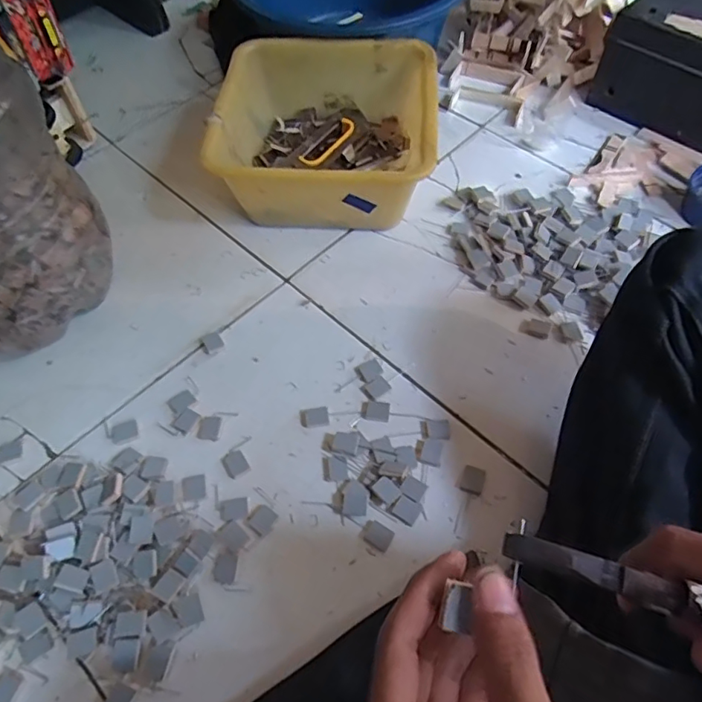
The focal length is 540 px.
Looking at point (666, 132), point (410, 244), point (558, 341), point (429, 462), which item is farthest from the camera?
point (666, 132)

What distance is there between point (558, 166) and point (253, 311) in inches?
18.64

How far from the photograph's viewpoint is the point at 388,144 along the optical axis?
2.494 ft

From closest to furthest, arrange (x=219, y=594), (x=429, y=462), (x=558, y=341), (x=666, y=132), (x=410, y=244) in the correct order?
(x=219, y=594)
(x=429, y=462)
(x=558, y=341)
(x=410, y=244)
(x=666, y=132)

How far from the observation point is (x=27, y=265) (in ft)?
1.717

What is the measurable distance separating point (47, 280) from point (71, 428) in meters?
0.155

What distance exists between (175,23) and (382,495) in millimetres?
972

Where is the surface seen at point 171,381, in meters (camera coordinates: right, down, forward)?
(-0.198, 0.034, 0.598)

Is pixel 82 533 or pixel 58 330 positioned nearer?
pixel 82 533

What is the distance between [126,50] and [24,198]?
1.987 ft

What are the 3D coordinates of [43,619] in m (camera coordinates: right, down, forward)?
(-0.266, 0.232, 0.469)

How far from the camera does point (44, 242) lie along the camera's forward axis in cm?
53.2

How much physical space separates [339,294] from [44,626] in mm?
437

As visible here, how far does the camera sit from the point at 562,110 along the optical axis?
2.656 feet

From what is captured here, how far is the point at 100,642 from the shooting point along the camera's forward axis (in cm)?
45.8

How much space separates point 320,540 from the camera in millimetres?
510

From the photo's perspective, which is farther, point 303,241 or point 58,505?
point 303,241

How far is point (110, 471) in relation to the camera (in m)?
0.535

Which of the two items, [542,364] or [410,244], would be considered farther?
[410,244]

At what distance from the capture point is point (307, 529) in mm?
514

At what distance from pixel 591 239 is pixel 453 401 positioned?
278mm

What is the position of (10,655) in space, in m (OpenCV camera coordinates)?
(-0.288, 0.257, 0.458)

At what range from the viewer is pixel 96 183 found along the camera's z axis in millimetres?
783
